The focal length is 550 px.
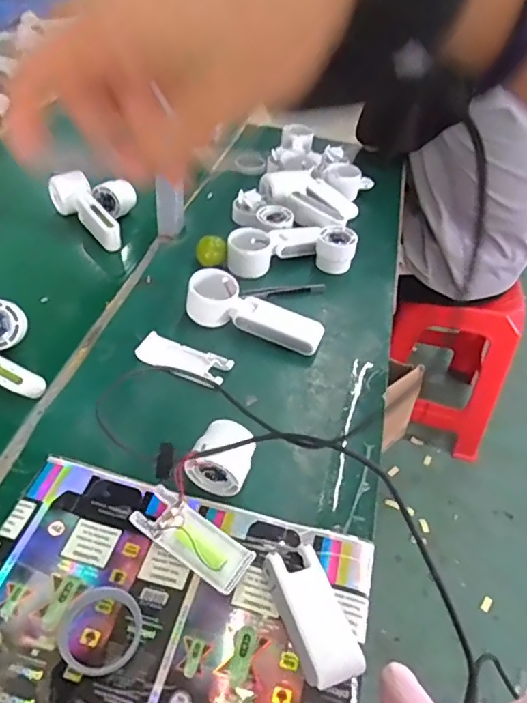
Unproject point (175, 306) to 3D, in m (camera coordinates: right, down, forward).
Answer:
(-0.109, -0.055, 0.677)

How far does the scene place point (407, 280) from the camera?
119.5cm

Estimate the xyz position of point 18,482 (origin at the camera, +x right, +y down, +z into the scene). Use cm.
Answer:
(-22.2, 11.9, 49.5)

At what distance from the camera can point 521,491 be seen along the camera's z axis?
1.44 metres

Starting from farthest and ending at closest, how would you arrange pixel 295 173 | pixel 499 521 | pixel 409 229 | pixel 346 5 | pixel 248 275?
1. pixel 499 521
2. pixel 409 229
3. pixel 295 173
4. pixel 248 275
5. pixel 346 5

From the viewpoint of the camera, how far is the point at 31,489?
1.606 ft

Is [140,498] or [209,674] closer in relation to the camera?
[209,674]

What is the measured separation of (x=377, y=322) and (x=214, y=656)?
42.8cm

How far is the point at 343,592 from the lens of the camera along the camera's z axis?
44.4cm

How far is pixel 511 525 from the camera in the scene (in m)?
1.35

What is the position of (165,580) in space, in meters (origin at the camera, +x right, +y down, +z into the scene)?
(-0.079, 0.186, 0.444)

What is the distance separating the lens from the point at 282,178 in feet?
3.07

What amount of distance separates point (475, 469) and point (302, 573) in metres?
1.17

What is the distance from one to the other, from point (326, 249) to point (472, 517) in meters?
0.91

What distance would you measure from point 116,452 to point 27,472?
81mm

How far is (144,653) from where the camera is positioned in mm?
403

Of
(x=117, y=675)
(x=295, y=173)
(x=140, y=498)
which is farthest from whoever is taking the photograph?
(x=295, y=173)

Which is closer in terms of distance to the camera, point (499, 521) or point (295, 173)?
point (295, 173)

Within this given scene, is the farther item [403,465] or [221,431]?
[403,465]

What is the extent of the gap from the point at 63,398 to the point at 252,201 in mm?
432

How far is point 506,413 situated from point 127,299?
1.28 metres

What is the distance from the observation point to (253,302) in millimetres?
665

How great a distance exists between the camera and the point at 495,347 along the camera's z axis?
1.25m
